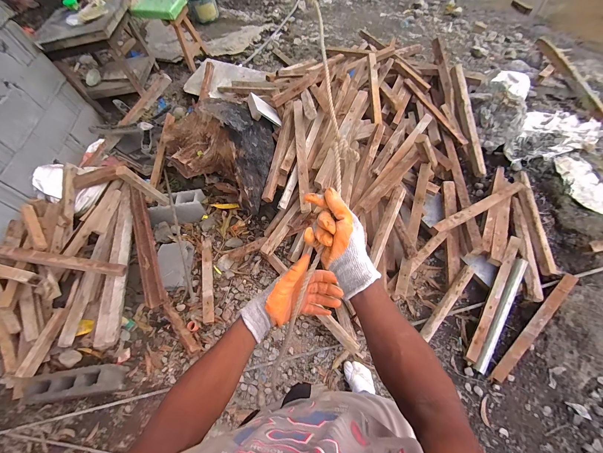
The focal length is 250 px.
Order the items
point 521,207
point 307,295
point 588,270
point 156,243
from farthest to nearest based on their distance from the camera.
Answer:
point 156,243, point 521,207, point 588,270, point 307,295

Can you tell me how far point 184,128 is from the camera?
149.4 centimetres

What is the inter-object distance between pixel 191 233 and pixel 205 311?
0.576m

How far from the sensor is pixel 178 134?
151.5 centimetres

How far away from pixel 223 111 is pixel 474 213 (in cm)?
143.8

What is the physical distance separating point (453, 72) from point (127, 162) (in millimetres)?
2280

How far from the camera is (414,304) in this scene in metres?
1.308

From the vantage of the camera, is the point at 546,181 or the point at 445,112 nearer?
the point at 546,181

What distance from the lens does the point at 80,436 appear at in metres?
1.225

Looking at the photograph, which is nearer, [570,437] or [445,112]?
[570,437]

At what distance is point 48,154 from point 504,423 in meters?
2.952

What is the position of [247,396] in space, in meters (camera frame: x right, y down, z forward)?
(-0.250, 0.791, 1.189)

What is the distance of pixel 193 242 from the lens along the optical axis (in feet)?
5.354

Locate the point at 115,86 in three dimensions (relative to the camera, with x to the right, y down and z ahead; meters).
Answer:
(-1.576, -1.180, 2.157)

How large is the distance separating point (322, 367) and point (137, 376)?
948 mm

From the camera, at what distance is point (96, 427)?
4.052 ft

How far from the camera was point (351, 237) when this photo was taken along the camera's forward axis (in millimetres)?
396

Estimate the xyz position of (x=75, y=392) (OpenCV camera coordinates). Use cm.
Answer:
(-100.2, 73.4, 112.8)

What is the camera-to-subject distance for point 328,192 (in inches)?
17.25

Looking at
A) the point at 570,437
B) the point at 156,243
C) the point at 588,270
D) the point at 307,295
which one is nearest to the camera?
the point at 307,295

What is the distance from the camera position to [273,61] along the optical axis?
249.9cm

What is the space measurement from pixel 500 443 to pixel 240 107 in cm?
203.1
